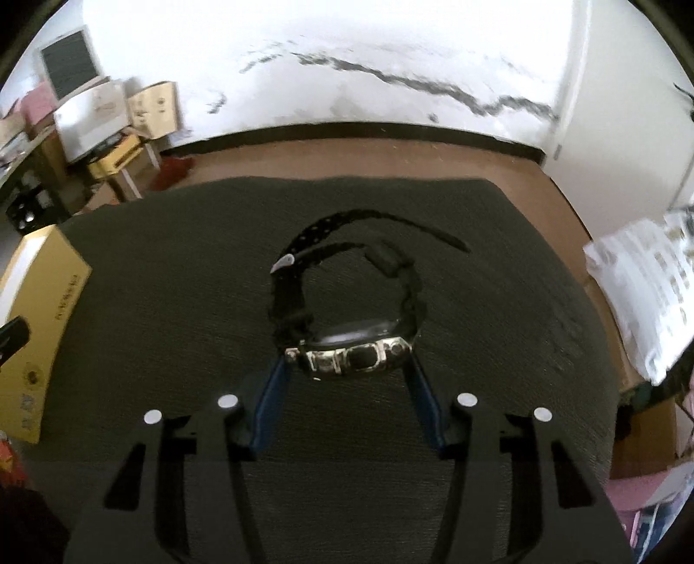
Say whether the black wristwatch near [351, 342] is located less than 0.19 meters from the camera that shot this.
yes
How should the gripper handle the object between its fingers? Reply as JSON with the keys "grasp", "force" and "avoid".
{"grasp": "hold the watch by the two sides of its case", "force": "gentle but firm", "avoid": "scratching the watch face or pressing its buttons"}
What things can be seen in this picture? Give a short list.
Watch, gripper fingers, dark tabletop, yellow box, cardboard boxes, white plastic bag, door, cracked white wall
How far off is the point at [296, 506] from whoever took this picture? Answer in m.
0.136 meters
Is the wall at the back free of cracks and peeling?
No, it's damaged.
